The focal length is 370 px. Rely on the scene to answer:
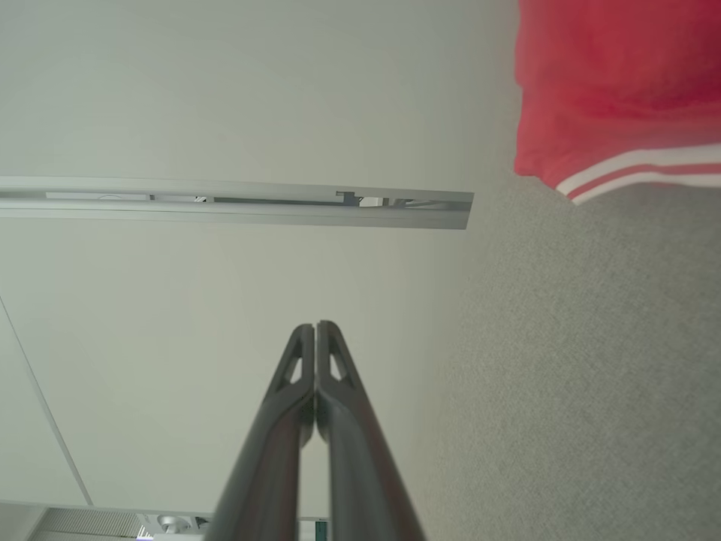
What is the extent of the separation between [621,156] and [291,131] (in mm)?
578

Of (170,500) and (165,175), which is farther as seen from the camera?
(170,500)

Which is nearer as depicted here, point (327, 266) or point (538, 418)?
point (538, 418)

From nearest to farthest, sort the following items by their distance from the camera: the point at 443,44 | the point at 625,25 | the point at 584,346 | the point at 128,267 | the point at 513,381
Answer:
the point at 625,25 < the point at 584,346 < the point at 513,381 < the point at 443,44 < the point at 128,267

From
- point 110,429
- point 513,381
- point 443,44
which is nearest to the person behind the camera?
point 513,381

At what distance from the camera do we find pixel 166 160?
2.153 ft

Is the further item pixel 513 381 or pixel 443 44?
pixel 443 44

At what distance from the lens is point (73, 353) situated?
805 mm

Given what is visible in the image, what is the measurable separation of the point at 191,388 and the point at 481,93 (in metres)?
0.88

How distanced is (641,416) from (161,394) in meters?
0.97

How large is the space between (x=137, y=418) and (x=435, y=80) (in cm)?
104.3

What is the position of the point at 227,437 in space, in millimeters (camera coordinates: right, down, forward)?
(-363, 457, 940)

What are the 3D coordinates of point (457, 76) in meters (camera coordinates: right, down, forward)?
(0.154, -0.315, 0.645)

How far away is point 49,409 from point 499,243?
1.17m

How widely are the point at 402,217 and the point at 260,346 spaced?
1.409 feet

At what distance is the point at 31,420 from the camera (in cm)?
88.5

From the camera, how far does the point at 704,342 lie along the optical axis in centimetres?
15.9

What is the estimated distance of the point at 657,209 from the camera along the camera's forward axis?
18.6 cm

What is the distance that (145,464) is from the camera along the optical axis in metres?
0.97

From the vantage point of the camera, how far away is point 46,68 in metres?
0.57

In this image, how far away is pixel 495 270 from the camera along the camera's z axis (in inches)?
13.28

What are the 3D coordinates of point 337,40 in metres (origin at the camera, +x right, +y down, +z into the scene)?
(-0.039, -0.363, 0.606)

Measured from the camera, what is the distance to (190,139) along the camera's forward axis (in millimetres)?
646
